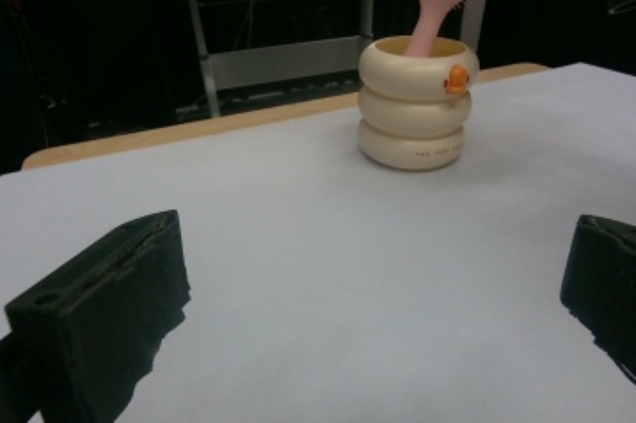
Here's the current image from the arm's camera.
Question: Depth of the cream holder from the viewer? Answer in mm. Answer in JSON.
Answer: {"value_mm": 312}

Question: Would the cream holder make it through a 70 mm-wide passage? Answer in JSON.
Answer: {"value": false}

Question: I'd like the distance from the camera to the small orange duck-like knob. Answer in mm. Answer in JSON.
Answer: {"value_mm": 303}

